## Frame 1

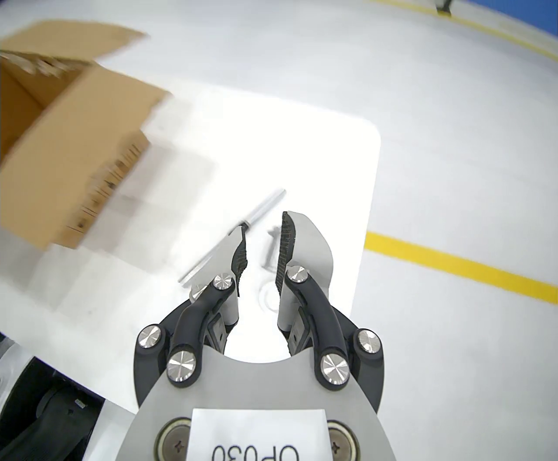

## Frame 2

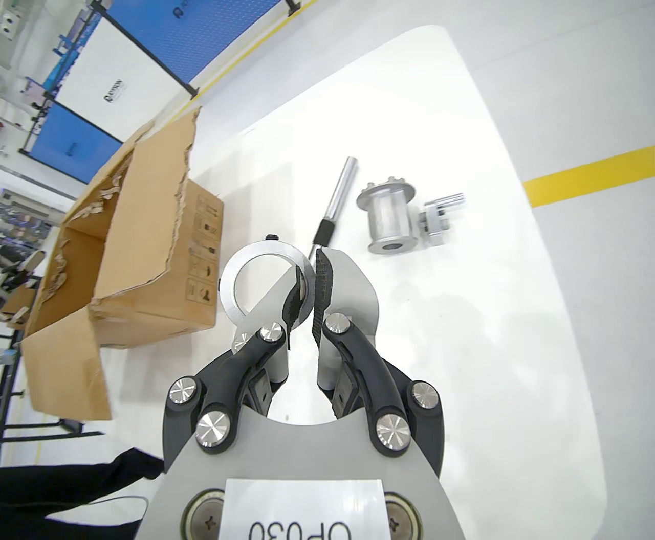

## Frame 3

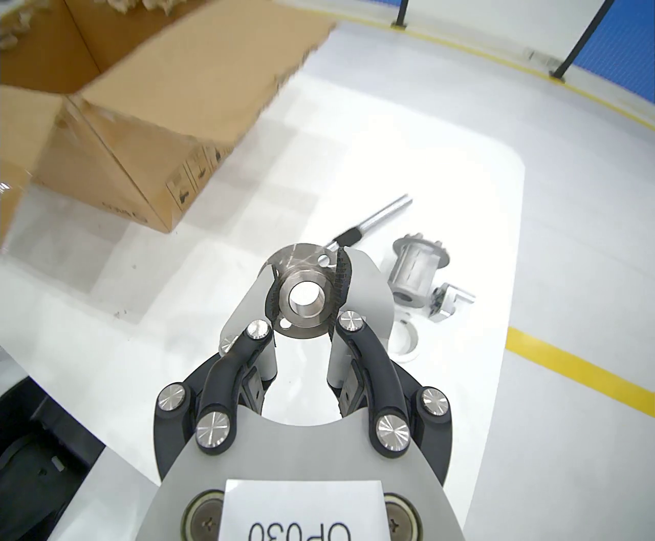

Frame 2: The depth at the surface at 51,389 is 0.29 m.
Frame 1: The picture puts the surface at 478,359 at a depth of 0.79 m.
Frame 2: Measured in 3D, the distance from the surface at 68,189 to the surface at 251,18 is 3.90 m.
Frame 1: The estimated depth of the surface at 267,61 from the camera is 1.46 m.
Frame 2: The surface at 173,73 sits 2.62 m from the camera.
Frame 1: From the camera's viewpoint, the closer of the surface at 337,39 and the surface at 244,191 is the surface at 244,191.
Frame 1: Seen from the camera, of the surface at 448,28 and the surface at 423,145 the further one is the surface at 448,28.
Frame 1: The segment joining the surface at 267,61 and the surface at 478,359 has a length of 2.09 m.
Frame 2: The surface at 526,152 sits 0.79 m from the camera.
